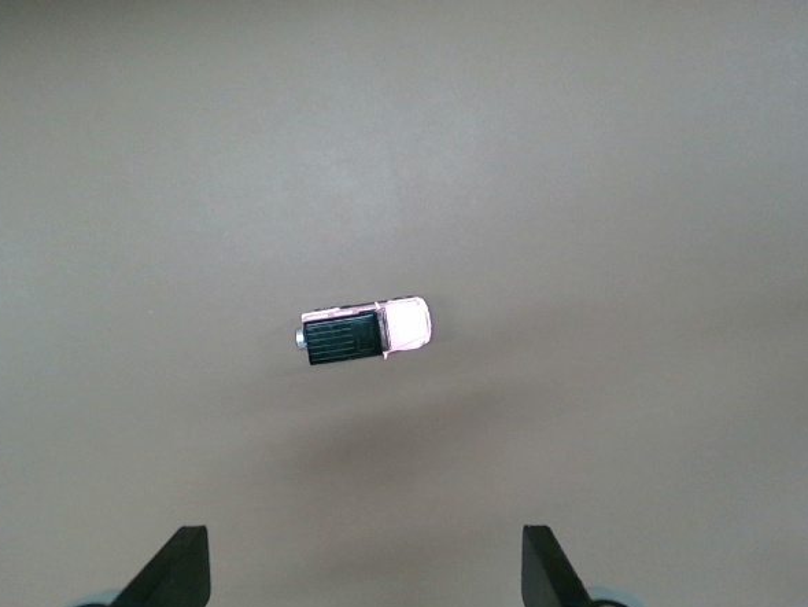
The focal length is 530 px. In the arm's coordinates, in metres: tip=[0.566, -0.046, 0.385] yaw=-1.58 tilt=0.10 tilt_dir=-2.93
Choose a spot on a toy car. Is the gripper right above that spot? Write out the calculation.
Toy car: at (391, 326)
Where the gripper would land: (381, 333)
Error right in the picture ≈ 0.010 m
Error up in the picture ≈ 0.003 m
Picture right, in the arm's axes = (cos(yaw), sin(yaw)) = (cos(-1.58), sin(-1.58)) = (-0.009, -1.000)
Picture up, in the arm's axes = (-sin(yaw), cos(yaw)) = (1.000, -0.009)
Move = error right · picture right + error up · picture up = 0.010 · (-0.009, -1.000) + 0.003 · (1.000, -0.009) = (0.003, -0.010) m
Target = tip + move = (0.566, -0.046) + (0.003, -0.010) = (0.569, -0.056) m
Length of the move = √(0.003² + (-0.010)²) = 0.010 m
Lined up (within 0.02 m)? 0.010 < 0.02, so yes
